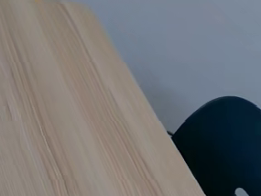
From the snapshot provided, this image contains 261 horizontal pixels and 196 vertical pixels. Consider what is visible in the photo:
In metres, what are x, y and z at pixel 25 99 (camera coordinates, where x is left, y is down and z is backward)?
(0.158, 0.002, -0.566)

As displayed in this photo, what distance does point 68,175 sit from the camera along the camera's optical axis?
0.50 metres

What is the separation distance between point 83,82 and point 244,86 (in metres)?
0.53

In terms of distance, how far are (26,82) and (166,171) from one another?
0.869 ft

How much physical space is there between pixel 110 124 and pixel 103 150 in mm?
59

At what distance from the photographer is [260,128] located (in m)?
0.67

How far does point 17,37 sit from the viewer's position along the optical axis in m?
0.67

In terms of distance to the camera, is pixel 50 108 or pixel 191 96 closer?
pixel 50 108

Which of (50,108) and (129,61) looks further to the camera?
(129,61)

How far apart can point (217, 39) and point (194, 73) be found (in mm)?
129

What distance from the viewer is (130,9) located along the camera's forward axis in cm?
102.9

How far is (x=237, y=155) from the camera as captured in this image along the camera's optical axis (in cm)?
67.1

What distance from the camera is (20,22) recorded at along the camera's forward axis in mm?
700

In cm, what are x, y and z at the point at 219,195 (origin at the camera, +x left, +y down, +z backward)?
(-17.9, 19.7, -70.3)

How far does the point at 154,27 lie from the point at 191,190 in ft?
1.91

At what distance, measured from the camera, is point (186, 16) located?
965mm

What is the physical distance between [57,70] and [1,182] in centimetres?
24.5

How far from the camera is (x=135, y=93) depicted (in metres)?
0.68

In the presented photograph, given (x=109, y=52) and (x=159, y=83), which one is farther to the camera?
(x=159, y=83)

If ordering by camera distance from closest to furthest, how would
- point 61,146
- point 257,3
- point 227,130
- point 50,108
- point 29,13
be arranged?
point 61,146 < point 50,108 < point 227,130 < point 29,13 < point 257,3

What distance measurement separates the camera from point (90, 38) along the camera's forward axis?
75.6 centimetres

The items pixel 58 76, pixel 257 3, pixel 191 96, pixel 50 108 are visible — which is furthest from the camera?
pixel 191 96

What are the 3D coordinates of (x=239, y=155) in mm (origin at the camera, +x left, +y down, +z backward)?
(-210, 110, -670)
